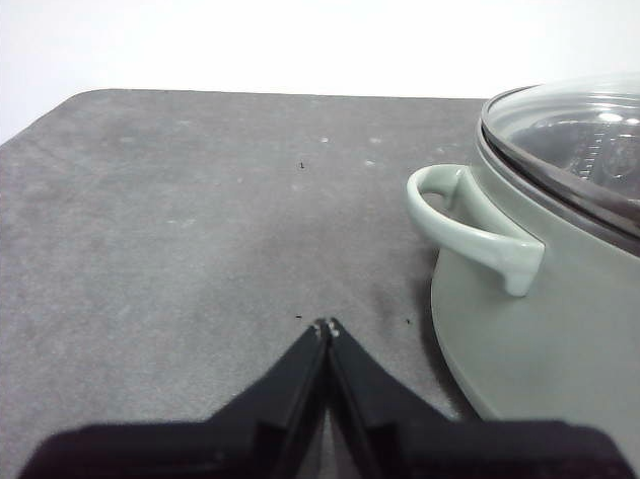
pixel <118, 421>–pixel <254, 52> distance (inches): 23.8
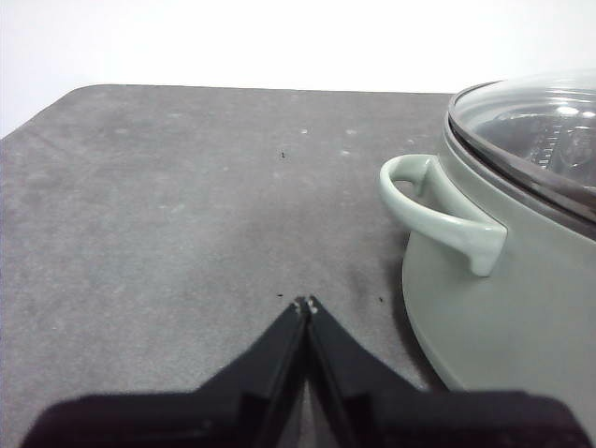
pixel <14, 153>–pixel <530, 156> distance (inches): 20.6
